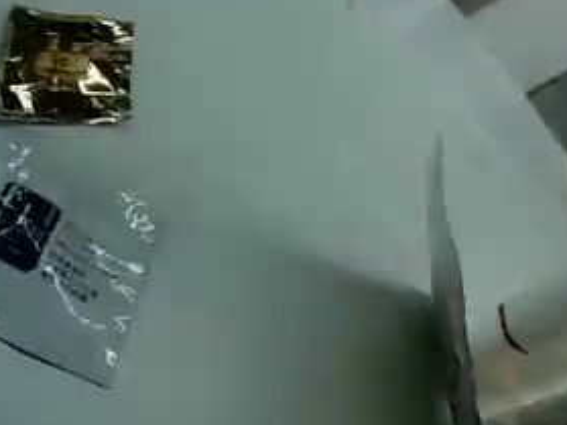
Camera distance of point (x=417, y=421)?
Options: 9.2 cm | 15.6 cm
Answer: 15.6 cm
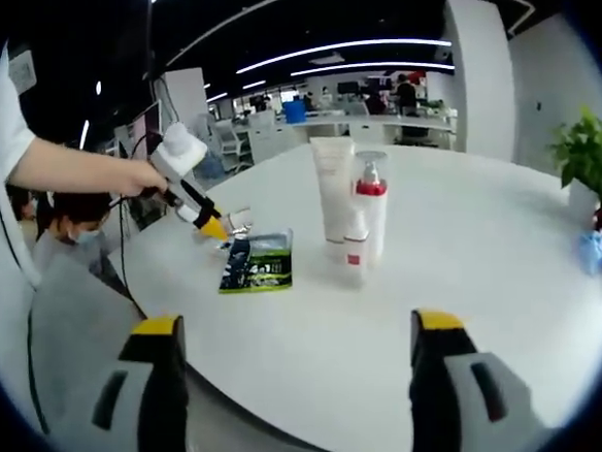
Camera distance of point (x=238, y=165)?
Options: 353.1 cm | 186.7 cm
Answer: 353.1 cm
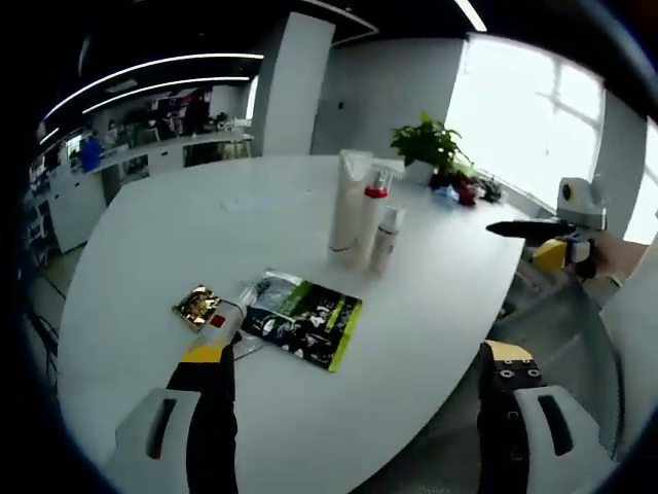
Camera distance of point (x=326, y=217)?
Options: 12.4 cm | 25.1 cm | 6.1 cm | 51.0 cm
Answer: 51.0 cm
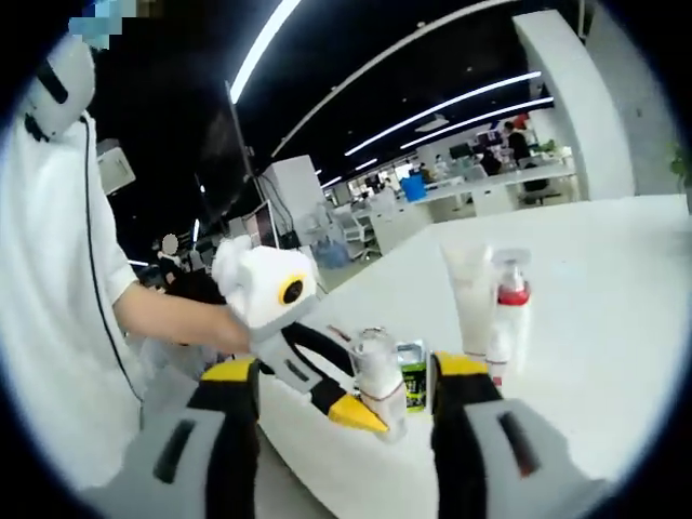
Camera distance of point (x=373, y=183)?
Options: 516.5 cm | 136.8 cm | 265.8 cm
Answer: 516.5 cm
